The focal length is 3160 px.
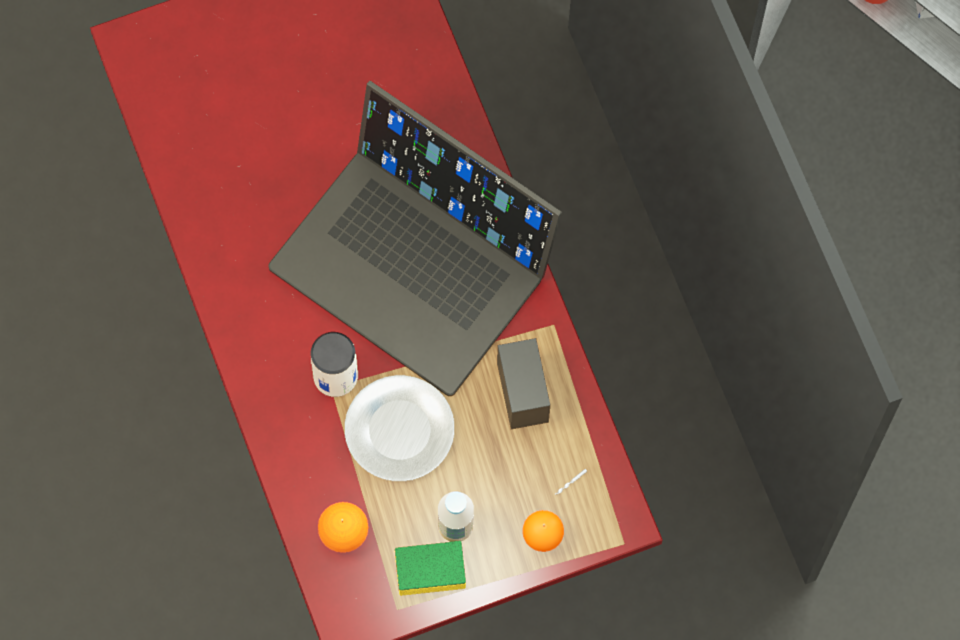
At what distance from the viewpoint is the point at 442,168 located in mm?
4712

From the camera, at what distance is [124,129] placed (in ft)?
18.475

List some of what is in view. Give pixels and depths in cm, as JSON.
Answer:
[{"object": "bottle", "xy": [455, 516], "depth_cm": 456.6}, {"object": "block", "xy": [523, 383], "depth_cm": 465.4}]

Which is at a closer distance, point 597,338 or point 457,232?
point 457,232

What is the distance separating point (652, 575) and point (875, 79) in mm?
1006

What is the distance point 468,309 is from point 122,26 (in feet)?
2.345

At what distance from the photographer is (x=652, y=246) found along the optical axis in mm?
5572

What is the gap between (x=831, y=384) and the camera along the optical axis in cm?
466.1

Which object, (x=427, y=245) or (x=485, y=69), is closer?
(x=427, y=245)

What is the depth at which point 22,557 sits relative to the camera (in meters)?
5.385

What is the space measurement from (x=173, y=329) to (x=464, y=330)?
2.988 feet

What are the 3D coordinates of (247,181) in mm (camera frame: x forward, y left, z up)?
(4846, 357, 213)

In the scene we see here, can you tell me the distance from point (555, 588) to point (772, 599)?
0.370m

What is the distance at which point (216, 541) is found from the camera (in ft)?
17.706

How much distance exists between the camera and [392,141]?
4747 millimetres

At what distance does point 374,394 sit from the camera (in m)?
4.730

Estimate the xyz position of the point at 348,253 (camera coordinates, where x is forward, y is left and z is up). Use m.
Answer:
(4.798, 0.200, 0.101)
